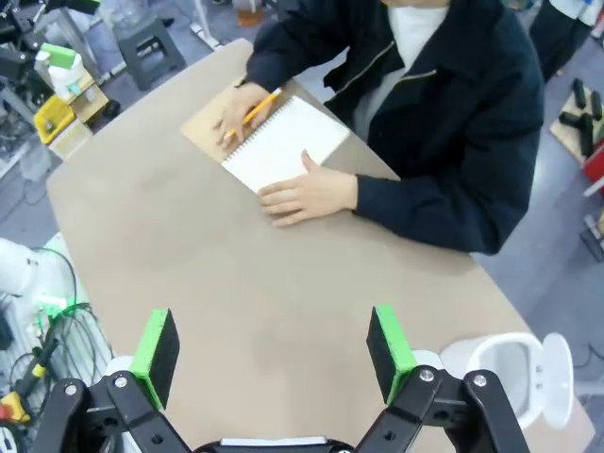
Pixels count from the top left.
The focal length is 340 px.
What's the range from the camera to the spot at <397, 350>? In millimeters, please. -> 108 mm
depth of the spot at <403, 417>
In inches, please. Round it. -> 3 in
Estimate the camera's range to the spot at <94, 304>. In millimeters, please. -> 550 mm
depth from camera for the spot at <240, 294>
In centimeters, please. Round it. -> 55 cm
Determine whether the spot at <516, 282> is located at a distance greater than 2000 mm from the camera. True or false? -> False
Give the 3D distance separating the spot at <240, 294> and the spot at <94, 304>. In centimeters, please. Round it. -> 29 cm
